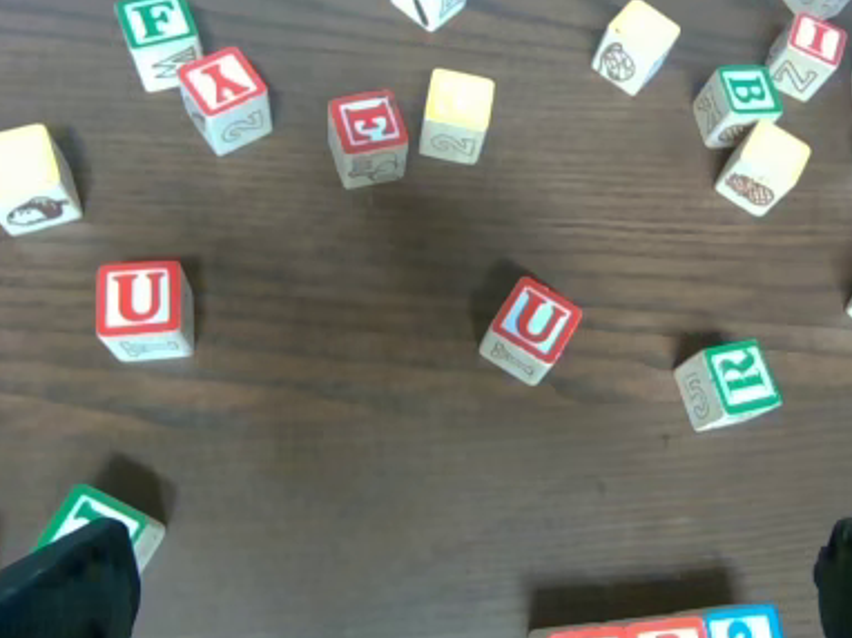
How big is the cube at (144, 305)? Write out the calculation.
True size ≈ 4.0 cm
Endpoints: (144, 262), (144, 360)
Size in the image = 360 - 262 = 98 px
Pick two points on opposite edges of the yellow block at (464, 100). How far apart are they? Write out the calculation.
True size ≈ 3.0 cm
Endpoints: (428, 92), (491, 106)
Size in the image = sqrt((491 - 428)^2 + (106 - 92)^2) = 65 px
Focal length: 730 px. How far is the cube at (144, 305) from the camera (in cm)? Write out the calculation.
Depth = focal length * true size / size in the image = 730 * 4.0 / 98 = 29.8 cm
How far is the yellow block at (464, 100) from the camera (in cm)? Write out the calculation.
Depth = focal length * true size / size in the image = 730 * 3.0 / 65 = 33.7 cm
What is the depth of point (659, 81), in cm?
40.0
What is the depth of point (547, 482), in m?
0.306
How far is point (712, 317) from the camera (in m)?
0.348
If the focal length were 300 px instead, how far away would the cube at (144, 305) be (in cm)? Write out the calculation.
Depth = focal length * true size / size in the image = 300 * 4.0 / 98 = 12.2 cm
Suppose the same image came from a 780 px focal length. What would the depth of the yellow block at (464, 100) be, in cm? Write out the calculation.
Depth = focal length * true size / size in the image = 780 * 3.0 / 65 = 36.0 cm
